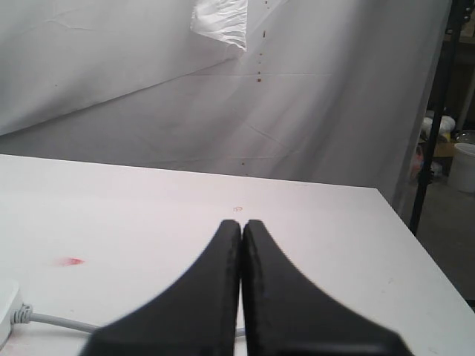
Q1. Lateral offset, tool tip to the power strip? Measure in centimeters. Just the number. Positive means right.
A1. -20.3

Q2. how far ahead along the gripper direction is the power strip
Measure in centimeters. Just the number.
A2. 17.0

